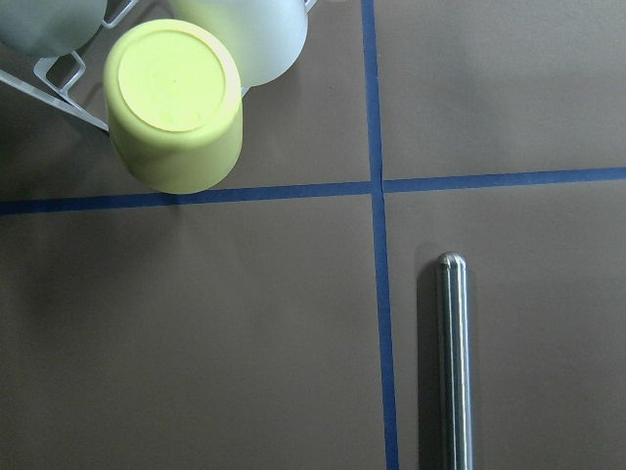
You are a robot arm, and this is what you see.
Q1. Identify the one closer to the camera: the metal rod at (452, 362) or pixel (146, 63). Tell me briefly.
A1. pixel (146, 63)

Q2. Identify the one closer to the camera: pixel (409, 355) or pixel (217, 54). Tell me briefly.
A2. pixel (217, 54)

Q3. Identify the one closer to the camera: pixel (153, 164) or pixel (83, 384). Tell me briefly.
A3. pixel (153, 164)

Q4. Looking at this photo, what's the depth of pixel (455, 407)? Tell me briefly.
A4. Looks like 35.1 cm.

Q5. depth from camera for pixel (131, 181)
Tell me briefly.
A5. Depth: 34.8 cm.

Q6. If I drew a straight line from the metal rod at (452, 362) to pixel (455, 407), how long would it be? Tell me briefly.
A6. Straight line: 3.5 cm.

